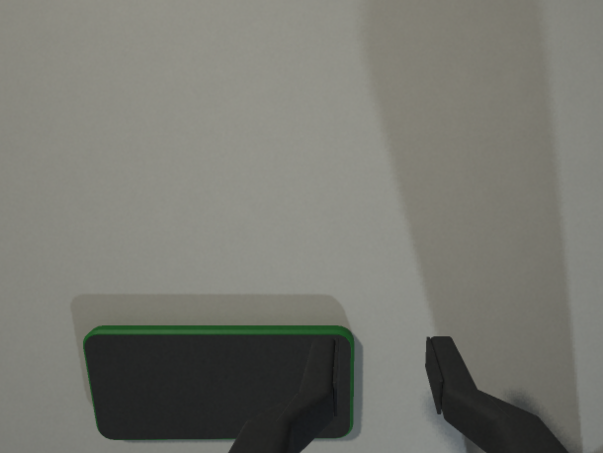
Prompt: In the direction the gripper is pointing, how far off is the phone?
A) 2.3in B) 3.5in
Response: A

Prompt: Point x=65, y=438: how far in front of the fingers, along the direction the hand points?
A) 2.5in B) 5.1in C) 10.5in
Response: A

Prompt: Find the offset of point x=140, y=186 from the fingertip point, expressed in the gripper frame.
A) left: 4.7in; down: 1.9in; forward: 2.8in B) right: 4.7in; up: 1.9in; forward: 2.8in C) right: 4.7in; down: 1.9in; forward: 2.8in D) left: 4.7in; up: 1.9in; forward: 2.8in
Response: D

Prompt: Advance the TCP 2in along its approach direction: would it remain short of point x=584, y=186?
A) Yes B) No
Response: A

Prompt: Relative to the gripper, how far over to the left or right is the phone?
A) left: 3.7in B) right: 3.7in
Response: A

